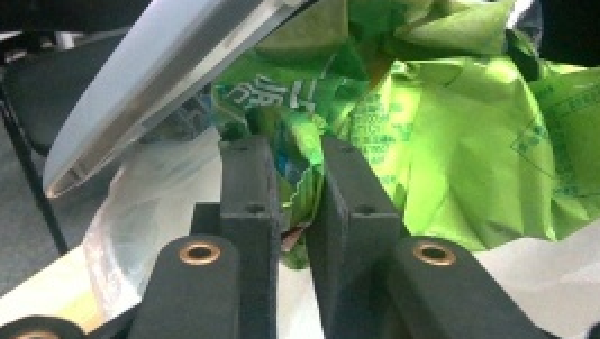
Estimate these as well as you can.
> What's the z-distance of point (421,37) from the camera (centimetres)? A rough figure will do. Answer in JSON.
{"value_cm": 14}
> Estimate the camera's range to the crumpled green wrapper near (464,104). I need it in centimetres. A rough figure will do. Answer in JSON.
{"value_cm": 13}
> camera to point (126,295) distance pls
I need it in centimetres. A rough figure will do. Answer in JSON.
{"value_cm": 15}
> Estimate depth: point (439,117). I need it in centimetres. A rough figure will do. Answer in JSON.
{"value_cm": 13}
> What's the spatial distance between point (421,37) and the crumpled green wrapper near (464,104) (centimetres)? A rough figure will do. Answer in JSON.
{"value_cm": 2}
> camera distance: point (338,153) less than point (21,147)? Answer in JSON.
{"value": true}
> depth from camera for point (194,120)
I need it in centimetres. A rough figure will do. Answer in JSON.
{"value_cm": 22}
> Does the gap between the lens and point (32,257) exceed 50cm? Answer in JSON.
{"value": true}
